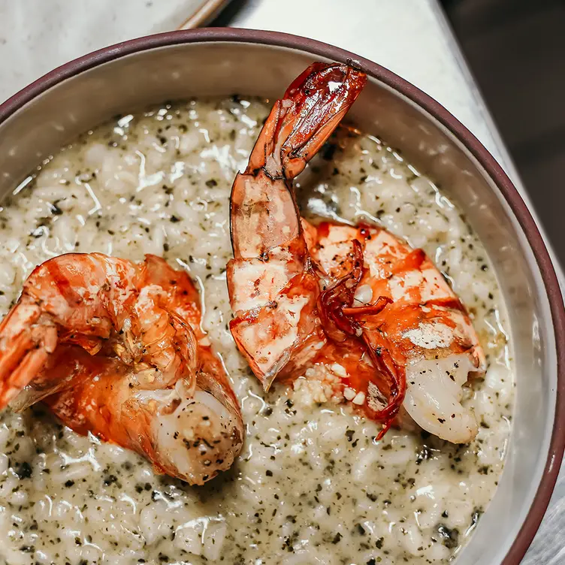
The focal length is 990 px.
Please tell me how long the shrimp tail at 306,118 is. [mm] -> 36 mm
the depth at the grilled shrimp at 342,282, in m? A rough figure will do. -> 0.25 m
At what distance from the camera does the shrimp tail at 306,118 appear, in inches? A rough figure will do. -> 10 in
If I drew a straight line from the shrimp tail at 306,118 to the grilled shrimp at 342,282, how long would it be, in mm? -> 42 mm
